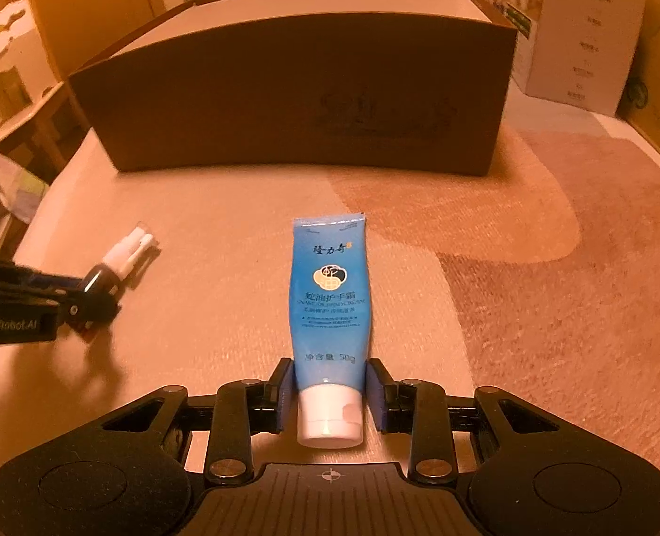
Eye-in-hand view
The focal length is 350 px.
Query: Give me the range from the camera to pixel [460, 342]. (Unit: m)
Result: 0.170 m.
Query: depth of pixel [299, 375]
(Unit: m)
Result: 0.136 m.
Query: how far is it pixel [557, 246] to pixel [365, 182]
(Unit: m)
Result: 0.142 m.
